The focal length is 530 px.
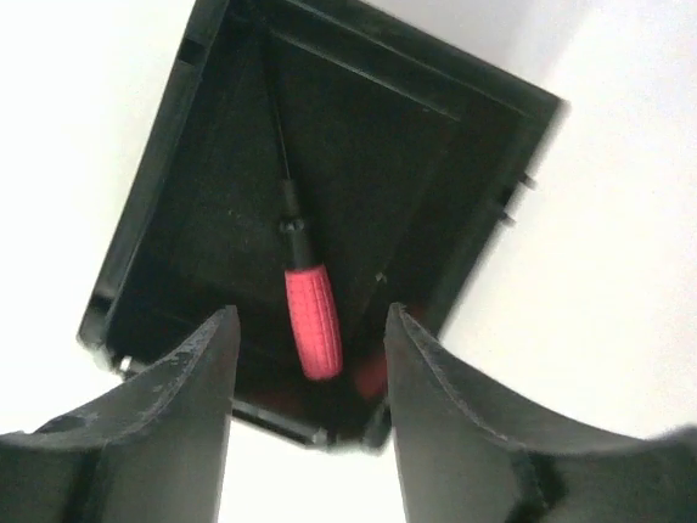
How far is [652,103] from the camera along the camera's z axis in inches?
10.17

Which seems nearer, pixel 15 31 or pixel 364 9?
pixel 364 9

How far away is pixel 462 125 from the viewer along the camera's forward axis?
0.769 ft

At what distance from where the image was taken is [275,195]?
0.242 m

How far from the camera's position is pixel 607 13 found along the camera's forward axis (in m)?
0.243

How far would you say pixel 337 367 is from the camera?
25.3 cm

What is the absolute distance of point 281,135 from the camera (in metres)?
0.234

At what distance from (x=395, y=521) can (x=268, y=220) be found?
0.641 ft

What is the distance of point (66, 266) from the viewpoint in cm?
24.6

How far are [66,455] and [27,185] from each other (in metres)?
0.224

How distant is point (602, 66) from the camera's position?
0.821ft

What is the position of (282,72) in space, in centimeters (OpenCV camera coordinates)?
(-2.9, -8.3, 22.7)

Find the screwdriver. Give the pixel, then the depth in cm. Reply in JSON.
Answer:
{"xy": [312, 315], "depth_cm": 24.2}

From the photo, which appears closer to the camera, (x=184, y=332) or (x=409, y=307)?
(x=409, y=307)

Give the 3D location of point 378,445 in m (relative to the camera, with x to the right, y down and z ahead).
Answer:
(0.011, 0.071, 0.203)

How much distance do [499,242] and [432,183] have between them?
0.167 ft

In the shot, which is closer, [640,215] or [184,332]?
[184,332]

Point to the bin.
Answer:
(175, 200)

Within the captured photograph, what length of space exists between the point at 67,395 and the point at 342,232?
0.167 meters
